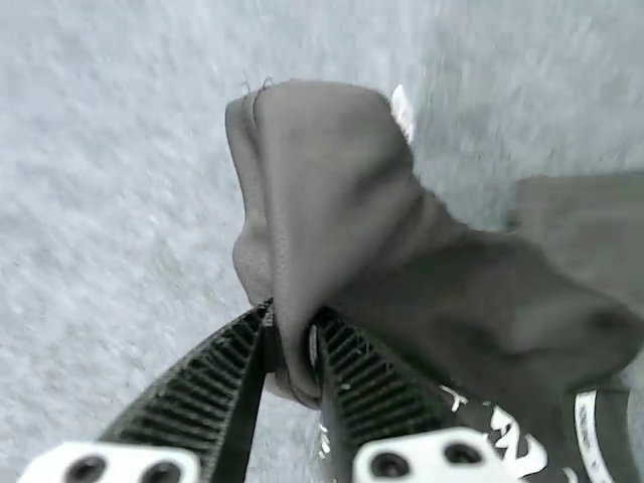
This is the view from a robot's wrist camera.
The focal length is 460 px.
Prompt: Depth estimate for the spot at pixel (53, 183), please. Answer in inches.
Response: The spot at pixel (53, 183) sits about 12.0 inches away.

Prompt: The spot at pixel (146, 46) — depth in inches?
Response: Somewhere near 11.8 inches.

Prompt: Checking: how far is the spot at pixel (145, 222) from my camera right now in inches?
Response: 11.7 inches or so.

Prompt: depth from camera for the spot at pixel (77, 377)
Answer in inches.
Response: It's roughly 11.9 inches from the lens.

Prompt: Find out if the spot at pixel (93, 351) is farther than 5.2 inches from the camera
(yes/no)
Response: Yes

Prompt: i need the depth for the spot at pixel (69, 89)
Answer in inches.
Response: The camera is 12.0 inches from the spot at pixel (69, 89).

